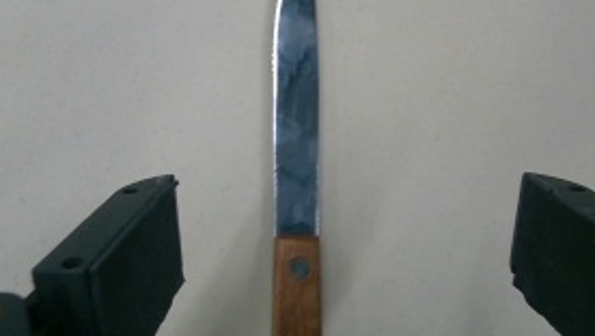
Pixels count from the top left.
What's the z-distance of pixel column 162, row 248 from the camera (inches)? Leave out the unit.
3.6
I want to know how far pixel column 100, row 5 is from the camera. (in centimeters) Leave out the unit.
16.6
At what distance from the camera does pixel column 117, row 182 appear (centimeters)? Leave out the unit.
15.3
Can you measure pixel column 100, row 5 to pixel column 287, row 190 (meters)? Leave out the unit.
0.093
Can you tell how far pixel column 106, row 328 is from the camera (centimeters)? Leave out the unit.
7.1
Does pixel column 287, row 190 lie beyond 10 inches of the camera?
no
